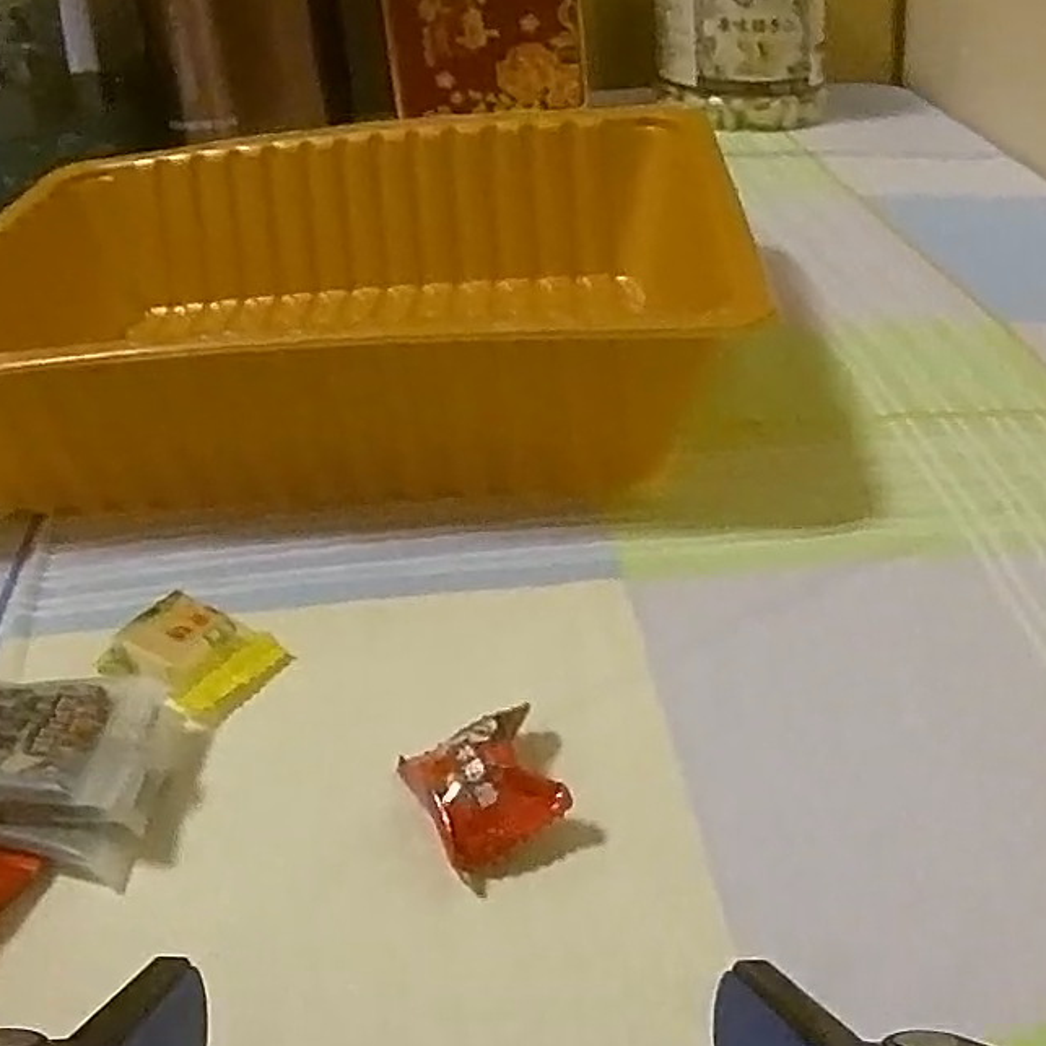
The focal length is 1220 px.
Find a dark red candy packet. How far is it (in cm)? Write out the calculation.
Location: (477, 788)
Opposite edges: (459, 731), (519, 848)
Span in pixels = sqrt((519 - 459)^2 + (848 - 731)^2) = 131 px
Real span ≈ 2.7 cm
Distance = focal length * real span / span in pixels = 1220 * 2.7 / 131 = 25.1 cm
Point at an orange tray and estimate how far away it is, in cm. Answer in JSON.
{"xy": [441, 288], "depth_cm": 46.1}
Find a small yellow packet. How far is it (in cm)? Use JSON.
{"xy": [179, 641], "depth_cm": 28.6}
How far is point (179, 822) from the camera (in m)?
0.26
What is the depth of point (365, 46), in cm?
62.7
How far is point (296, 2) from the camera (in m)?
0.56
